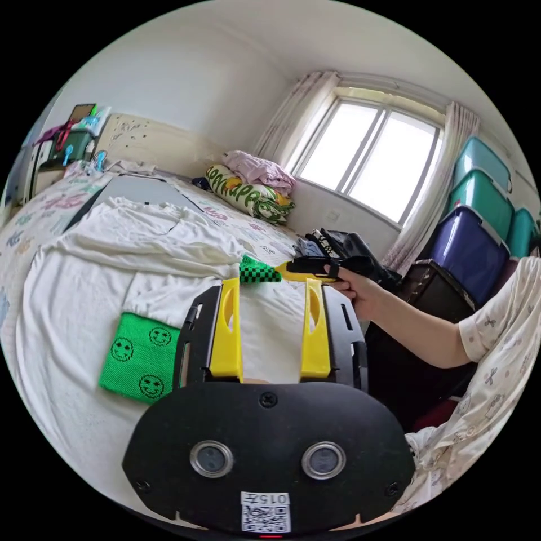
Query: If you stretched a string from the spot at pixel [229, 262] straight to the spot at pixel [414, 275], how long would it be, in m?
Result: approx 1.504 metres
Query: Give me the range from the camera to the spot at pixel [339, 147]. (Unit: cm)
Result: It's about 171.5 centimetres away.
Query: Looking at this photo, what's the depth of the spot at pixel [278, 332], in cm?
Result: Roughly 29.7 centimetres.
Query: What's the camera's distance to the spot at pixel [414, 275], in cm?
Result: 104.9 centimetres.
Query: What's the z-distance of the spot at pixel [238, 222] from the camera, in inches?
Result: Roughly 40.8 inches from the viewpoint.
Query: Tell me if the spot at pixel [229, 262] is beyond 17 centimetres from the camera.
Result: Yes.
